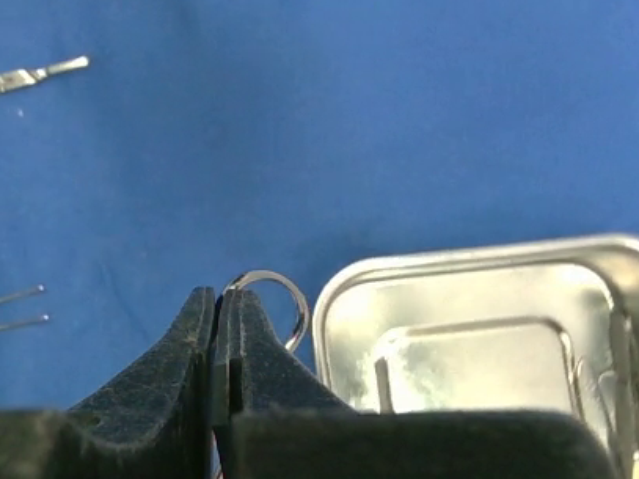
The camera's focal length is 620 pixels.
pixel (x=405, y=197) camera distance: 31.6 cm.
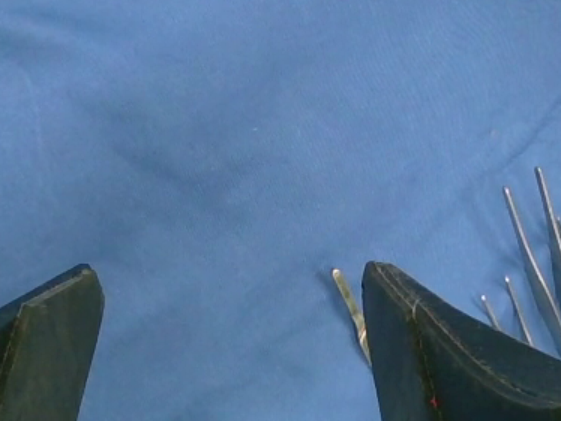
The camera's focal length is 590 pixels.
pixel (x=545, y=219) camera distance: 28.8 cm.
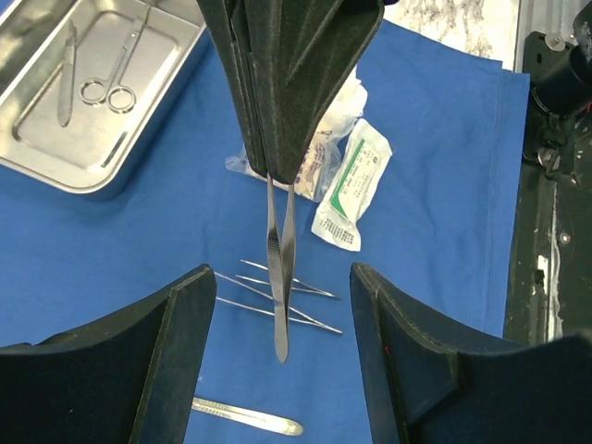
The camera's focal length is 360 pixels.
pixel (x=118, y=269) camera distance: 31.7 cm.
